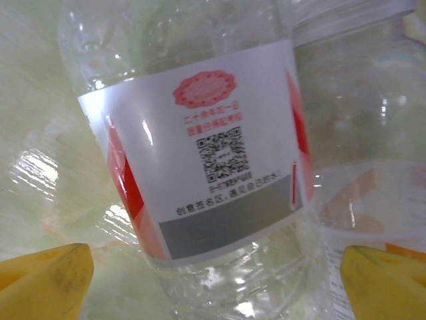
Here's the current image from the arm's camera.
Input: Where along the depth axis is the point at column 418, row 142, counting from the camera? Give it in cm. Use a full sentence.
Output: Measured from the camera, the point at column 418, row 142 is 15.9 centimetres away.
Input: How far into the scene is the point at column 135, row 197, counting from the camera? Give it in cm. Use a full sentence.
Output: The estimated depth of the point at column 135, row 197 from the camera is 6.5 centimetres.
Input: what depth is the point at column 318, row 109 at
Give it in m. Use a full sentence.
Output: Relative to the camera, the point at column 318, row 109 sits at a depth of 0.135 metres.
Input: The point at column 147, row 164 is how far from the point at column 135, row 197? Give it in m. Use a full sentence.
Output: From the point at column 135, row 197 to the point at column 147, row 164 it is 0.010 metres.
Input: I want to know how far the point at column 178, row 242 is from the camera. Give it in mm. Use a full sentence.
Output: From the lens, the point at column 178, row 242 is about 66 millimetres away.
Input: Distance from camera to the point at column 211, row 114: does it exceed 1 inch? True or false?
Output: true
